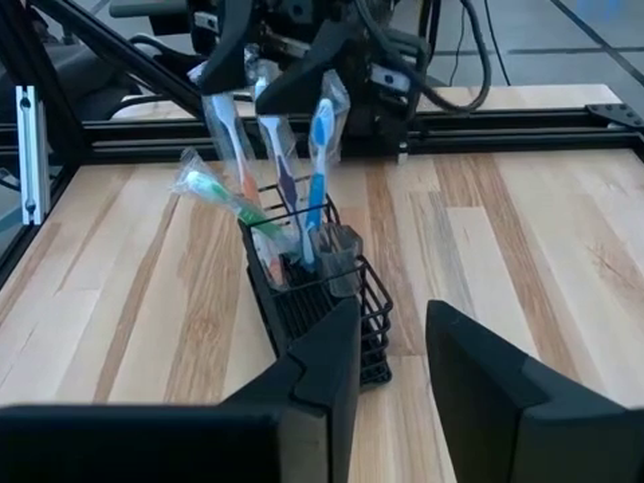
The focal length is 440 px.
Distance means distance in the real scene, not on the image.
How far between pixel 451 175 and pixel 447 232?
104 millimetres

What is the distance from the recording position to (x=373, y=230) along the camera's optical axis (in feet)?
1.544

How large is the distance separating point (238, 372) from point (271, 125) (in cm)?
20.2

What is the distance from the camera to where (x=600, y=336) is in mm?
362

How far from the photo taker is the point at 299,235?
346mm

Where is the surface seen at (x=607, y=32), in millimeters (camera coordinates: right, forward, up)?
(2059, 2980, 1508)

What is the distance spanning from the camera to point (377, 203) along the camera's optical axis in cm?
50.2

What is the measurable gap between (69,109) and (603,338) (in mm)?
622

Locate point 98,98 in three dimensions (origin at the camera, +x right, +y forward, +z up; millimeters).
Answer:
(-542, 1093, 348)

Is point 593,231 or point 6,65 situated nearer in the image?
point 593,231

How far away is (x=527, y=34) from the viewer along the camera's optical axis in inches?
117.51

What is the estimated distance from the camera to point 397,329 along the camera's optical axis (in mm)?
382

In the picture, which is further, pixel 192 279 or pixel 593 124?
pixel 593 124

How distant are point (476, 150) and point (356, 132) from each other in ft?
0.529

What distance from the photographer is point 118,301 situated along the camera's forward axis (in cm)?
42.2

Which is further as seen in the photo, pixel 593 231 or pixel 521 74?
pixel 521 74

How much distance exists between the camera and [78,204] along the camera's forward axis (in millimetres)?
525
